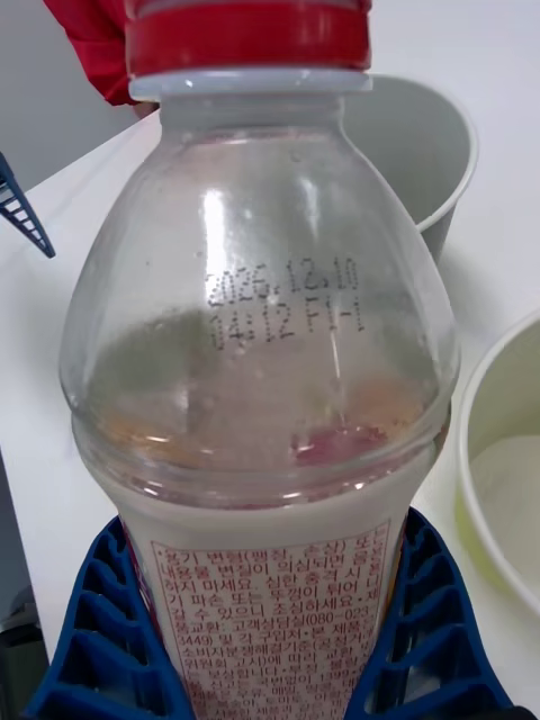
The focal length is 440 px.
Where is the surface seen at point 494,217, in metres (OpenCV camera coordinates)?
(0.289, -0.184, 0.554)

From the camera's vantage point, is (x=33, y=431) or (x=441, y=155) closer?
(x=441, y=155)

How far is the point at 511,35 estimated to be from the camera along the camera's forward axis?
68.9 centimetres

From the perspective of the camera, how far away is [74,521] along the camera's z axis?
49.1 centimetres

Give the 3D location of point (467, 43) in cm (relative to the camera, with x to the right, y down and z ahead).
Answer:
(32.7, -51.9, 70.8)

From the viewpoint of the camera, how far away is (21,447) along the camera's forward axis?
1.791 feet

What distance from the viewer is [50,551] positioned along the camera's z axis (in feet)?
1.574

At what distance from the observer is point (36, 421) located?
56.0 centimetres

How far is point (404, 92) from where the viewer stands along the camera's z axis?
389 mm

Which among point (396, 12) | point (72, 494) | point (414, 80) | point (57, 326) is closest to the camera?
point (414, 80)

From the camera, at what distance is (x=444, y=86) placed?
677 mm

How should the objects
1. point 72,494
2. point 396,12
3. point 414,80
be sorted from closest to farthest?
point 414,80 < point 72,494 < point 396,12

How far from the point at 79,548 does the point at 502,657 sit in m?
0.419

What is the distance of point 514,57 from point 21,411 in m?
0.879

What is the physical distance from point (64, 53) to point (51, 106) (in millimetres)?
107

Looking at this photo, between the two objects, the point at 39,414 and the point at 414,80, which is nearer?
the point at 414,80

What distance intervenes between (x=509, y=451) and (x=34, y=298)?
25.85 inches

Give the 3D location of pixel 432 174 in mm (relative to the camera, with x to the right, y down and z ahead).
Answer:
(158, -178, 415)

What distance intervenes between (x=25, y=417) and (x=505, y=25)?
93.7cm

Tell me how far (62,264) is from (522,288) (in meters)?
0.644

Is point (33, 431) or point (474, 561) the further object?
point (33, 431)

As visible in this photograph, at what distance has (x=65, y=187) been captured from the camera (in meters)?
0.779

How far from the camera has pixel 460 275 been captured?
532 mm
